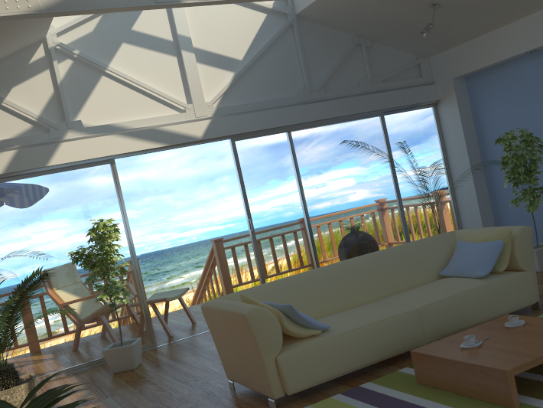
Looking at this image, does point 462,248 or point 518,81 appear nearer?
point 462,248

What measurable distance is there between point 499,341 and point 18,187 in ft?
15.6

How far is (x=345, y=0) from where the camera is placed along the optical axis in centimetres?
735

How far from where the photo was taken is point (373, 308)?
4749 mm

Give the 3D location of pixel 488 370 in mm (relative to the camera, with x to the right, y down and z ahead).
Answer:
(1102, 847, 3399)

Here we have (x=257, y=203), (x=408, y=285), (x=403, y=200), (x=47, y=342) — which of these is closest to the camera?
(x=408, y=285)

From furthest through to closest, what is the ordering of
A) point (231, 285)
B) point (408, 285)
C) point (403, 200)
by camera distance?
point (231, 285) → point (403, 200) → point (408, 285)

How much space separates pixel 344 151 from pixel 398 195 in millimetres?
901

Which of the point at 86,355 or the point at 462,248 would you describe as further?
the point at 86,355

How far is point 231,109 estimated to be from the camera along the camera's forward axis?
24.5 feet

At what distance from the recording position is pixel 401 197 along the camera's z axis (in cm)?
842

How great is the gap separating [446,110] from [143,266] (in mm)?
7362

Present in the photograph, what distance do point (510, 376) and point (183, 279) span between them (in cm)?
1100

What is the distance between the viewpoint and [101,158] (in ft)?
22.5

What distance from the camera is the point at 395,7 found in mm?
7348

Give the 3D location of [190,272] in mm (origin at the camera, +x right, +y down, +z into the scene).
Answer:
(-1643, 1406, 13895)

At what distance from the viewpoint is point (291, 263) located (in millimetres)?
7674

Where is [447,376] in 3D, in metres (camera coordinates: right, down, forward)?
(0.97, 0.96, 3.72)

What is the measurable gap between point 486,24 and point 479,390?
16.8 feet

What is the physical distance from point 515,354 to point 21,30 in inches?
190

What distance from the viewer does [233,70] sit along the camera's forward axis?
7580mm

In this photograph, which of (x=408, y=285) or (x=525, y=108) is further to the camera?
(x=525, y=108)

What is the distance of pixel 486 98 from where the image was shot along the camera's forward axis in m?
8.17
